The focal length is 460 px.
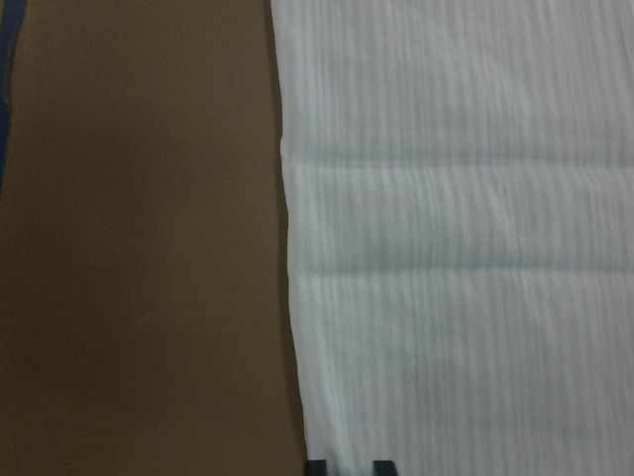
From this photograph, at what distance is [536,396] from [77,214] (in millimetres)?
185

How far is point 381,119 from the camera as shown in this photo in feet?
0.60

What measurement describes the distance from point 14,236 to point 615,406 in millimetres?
234

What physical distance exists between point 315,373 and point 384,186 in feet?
0.25

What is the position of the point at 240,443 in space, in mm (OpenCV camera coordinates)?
(-28, 73, 165)

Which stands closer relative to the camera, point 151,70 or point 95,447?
point 95,447

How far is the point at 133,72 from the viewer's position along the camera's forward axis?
0.615ft

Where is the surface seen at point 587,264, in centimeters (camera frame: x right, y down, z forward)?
(10.2, 0.9, 17.4)

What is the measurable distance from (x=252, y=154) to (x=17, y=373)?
4.71 inches

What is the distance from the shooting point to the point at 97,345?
171 mm

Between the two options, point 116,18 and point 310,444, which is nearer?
point 310,444

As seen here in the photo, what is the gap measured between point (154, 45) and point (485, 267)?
16.0cm

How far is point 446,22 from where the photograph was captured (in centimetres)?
18.9

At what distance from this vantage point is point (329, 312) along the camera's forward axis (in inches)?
6.74

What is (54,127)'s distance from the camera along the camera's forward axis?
7.26 inches

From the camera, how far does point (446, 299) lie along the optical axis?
0.17 metres

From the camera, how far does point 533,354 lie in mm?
168

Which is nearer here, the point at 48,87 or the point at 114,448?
the point at 114,448

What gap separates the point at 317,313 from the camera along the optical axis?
0.17 metres

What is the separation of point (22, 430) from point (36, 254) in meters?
0.07

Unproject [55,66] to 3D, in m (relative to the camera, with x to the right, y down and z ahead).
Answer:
(-0.107, -0.071, 0.188)
